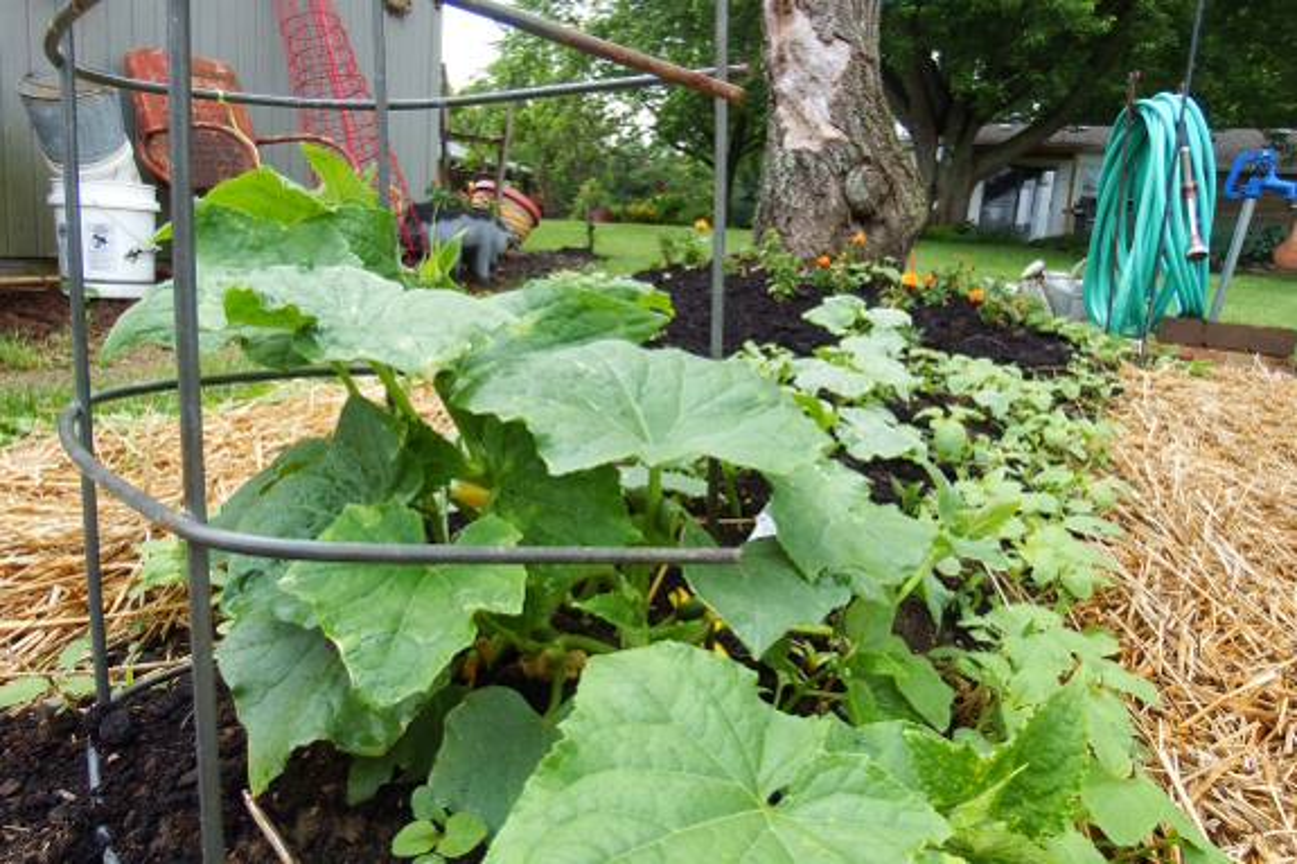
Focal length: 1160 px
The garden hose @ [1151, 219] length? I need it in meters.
0.65 m, roughly.

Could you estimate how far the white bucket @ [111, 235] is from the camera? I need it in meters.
It's roughly 3.22 m from the lens.

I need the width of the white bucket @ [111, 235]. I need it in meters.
roughly 0.28 m

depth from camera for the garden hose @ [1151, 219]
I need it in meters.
3.02 m.

